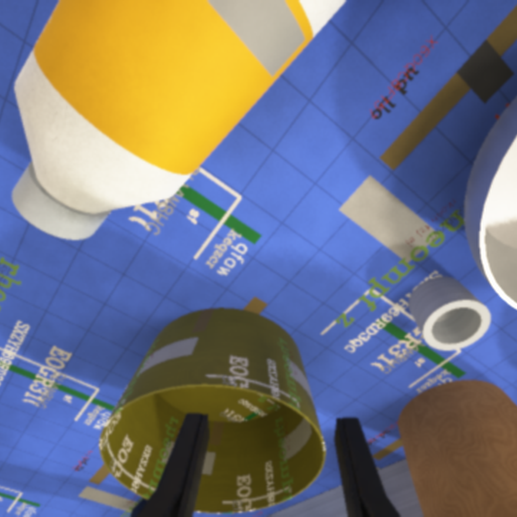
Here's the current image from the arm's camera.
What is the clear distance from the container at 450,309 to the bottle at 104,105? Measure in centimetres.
Approximately 12.7 centimetres.

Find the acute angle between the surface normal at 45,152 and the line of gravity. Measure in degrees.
Approximately 35 degrees.

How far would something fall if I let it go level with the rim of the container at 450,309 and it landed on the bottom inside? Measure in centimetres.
Approximately 1.7 centimetres.

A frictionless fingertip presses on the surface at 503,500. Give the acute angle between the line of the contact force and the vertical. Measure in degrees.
Approximately 89 degrees.

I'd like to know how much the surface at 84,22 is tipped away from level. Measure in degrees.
Approximately 29 degrees.

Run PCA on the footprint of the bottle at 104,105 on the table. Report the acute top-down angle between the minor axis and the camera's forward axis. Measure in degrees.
Approximately 46 degrees.

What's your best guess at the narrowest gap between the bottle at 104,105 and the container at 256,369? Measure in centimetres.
Approximately 6.5 centimetres.

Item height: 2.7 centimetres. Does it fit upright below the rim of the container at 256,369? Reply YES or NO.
YES.

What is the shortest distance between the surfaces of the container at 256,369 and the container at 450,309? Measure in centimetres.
Approximately 6.6 centimetres.

